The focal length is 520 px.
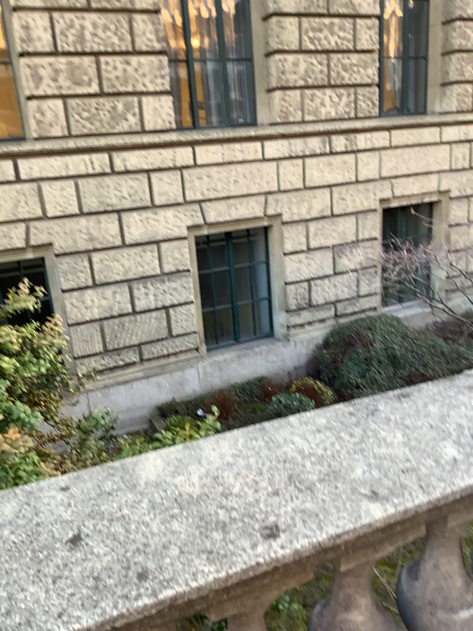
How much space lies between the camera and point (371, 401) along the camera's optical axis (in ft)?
3.69

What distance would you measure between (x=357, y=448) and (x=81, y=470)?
20.4 inches

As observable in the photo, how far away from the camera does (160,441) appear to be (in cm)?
143

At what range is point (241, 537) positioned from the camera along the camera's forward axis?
0.76 m

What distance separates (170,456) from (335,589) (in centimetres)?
49

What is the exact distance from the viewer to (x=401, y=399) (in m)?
1.13

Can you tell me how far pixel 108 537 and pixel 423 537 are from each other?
0.78 m

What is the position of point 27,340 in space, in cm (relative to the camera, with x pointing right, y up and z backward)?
(-80, -12, -199)

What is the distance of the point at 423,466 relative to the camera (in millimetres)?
914

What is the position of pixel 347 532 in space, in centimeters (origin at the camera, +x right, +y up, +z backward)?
(17, -34, -78)

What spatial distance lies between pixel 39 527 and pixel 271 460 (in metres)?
0.39

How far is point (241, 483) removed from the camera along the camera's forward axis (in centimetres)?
87

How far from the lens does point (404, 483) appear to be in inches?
34.4

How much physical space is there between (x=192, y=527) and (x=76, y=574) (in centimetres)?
17

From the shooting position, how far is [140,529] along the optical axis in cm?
77

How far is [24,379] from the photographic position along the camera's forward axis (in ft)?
6.74

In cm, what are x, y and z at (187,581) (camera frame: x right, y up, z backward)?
(-6, -37, -70)
